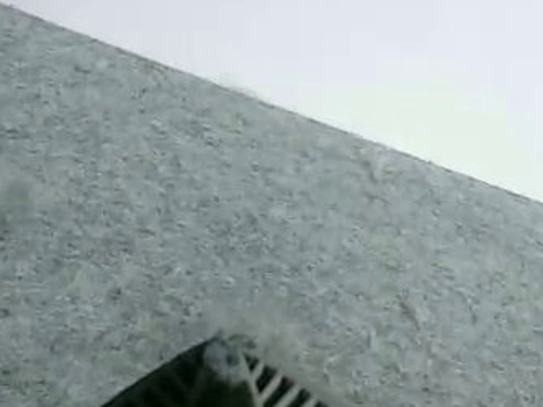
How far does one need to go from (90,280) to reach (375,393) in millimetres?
123

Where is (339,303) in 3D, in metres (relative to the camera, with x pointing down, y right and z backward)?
(0.046, 0.031, -0.337)

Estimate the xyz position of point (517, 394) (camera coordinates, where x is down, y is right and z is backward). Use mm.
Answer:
(87, 112, -333)

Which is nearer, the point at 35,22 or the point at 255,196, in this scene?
the point at 255,196

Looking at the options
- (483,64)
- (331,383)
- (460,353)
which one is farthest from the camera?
(483,64)

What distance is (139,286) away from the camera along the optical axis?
0.969ft

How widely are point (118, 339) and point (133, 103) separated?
0.172 meters

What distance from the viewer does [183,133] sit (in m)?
0.402

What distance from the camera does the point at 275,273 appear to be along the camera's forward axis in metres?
0.335

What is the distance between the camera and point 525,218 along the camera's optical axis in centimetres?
47.8

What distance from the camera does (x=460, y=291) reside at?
1.255 ft

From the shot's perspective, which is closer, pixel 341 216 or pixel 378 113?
pixel 341 216

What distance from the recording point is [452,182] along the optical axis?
478 mm

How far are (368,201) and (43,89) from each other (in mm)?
185

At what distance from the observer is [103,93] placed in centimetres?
40.1

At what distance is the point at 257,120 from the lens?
444 millimetres

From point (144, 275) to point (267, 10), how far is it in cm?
20.0

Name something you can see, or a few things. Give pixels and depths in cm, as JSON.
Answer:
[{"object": "pale wall", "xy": [403, 31], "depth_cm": 44.1}]
